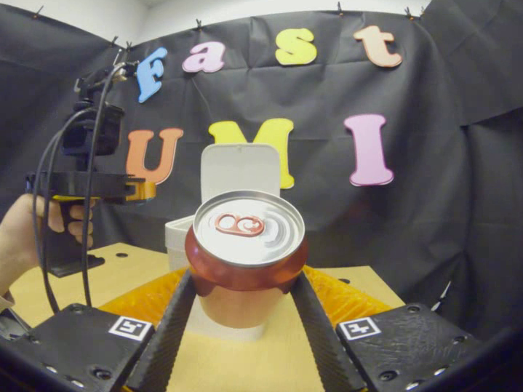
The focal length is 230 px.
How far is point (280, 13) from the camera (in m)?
0.987
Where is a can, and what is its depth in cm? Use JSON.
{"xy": [246, 236], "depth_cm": 10.2}
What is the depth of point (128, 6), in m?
1.482
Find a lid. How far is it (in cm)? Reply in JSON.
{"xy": [239, 167], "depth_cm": 53.8}
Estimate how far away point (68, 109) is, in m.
0.946
